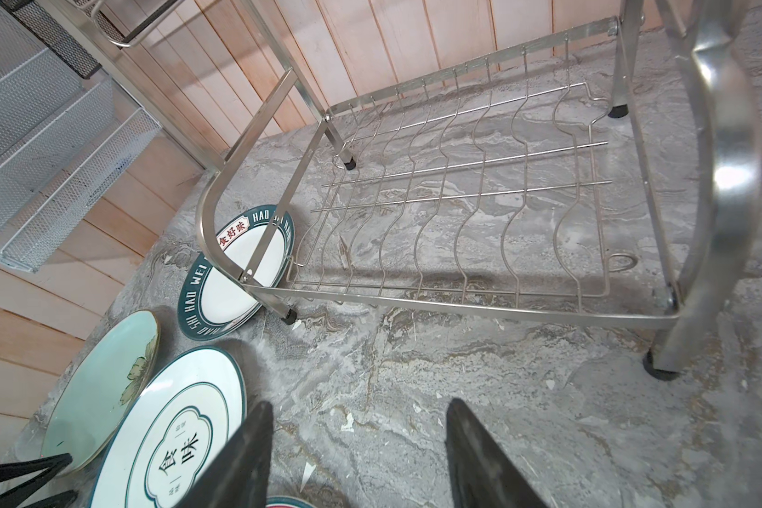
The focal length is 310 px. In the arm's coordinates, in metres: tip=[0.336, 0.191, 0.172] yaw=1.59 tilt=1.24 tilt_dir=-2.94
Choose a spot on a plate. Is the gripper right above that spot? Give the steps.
Plate: pixel (184, 417)
Spot straight below the gripper: (478, 483)
Offset right in the image ≈ -0.302 m
Offset up in the image ≈ 0.066 m
Image right, in the arm's axes = (cos(yaw), sin(yaw)) = (cos(1.59), sin(1.59)) = (-0.019, 1.000)
Image up, in the arm's axes = (-sin(yaw), cos(yaw)) = (-1.000, -0.019)
Move = offset right · image right + offset up · image up = -0.302 · (-0.019, 1.000) + 0.066 · (-1.000, -0.019) = (-0.060, -0.303) m
New position = tip + move = (0.336, 0.191) + (-0.060, -0.303) = (0.276, -0.112) m
Distance to move = √((-0.060)² + (-0.303)²) = 0.309 m
Lined up (within 0.02 m)? 0.309 ≥ 0.02, so no
